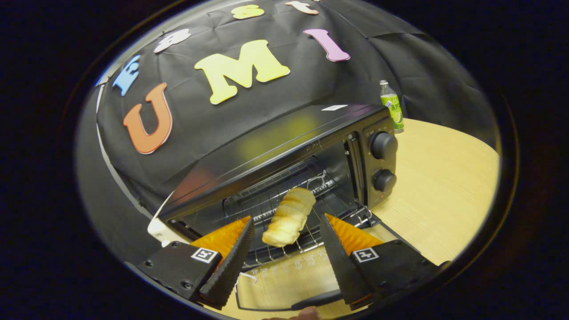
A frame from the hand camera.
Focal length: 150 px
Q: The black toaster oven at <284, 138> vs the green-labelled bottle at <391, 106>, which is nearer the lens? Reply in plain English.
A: The black toaster oven is closer.
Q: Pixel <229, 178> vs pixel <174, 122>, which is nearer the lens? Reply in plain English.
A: Pixel <229, 178> is closer.
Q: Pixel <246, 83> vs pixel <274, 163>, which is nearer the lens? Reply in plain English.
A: Pixel <274, 163> is closer.
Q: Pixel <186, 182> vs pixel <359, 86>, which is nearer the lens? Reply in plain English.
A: Pixel <186, 182> is closer.
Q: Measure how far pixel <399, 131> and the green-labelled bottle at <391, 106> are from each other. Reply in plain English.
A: Somewhere around 3.9 in.
